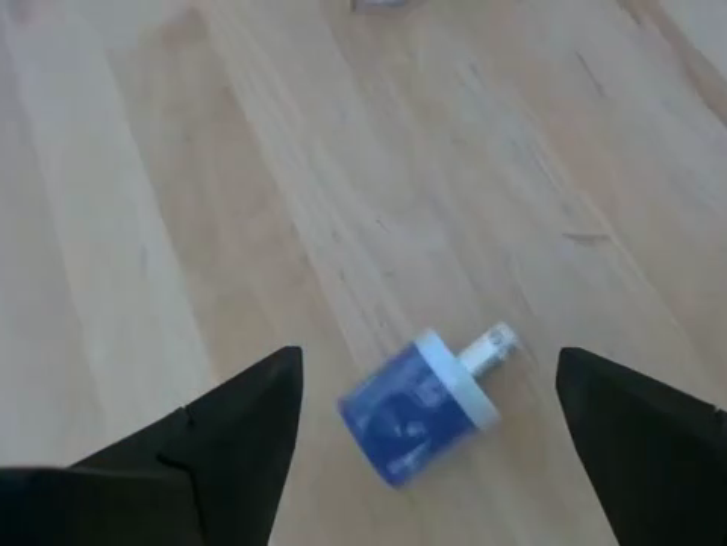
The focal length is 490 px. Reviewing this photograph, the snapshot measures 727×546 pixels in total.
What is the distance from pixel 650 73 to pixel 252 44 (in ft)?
0.504

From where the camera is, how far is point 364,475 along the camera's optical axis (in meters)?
0.152

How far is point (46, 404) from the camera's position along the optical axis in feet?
0.620

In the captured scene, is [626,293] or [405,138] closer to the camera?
[626,293]

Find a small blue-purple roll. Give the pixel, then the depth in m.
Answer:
(418, 407), 0.124 m

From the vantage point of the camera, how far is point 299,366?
102 mm

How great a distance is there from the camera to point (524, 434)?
14.3cm

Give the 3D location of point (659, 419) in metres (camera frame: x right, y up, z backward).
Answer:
(0.045, -0.022, -0.071)

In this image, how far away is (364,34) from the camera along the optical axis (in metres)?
0.195

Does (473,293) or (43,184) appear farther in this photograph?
(43,184)

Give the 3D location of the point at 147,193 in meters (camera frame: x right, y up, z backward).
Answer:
(-0.087, 0.032, -0.202)

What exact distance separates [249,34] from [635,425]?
0.205 m

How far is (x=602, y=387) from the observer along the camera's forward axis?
8.6 cm

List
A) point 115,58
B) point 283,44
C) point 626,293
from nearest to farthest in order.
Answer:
point 626,293, point 283,44, point 115,58

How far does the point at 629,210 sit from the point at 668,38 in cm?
6.4

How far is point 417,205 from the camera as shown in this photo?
171 mm

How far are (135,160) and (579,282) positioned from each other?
179mm

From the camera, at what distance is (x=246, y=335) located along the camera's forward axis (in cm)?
17.5
